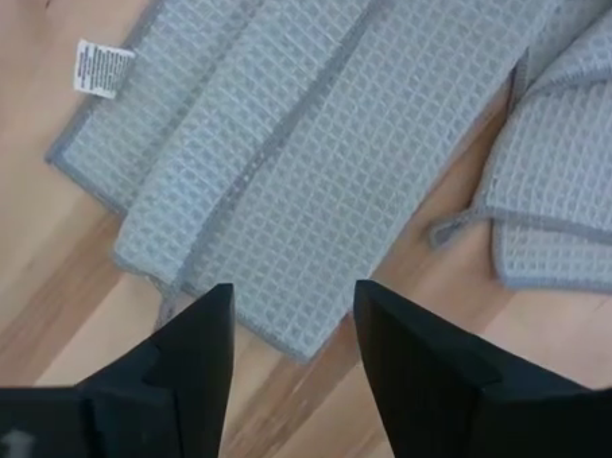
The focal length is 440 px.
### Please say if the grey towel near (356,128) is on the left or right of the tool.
I'd say right.

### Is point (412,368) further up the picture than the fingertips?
No.

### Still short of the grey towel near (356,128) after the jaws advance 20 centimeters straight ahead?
no

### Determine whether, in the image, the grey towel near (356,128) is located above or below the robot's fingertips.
In the image, the grey towel near (356,128) is above the robot's fingertips.

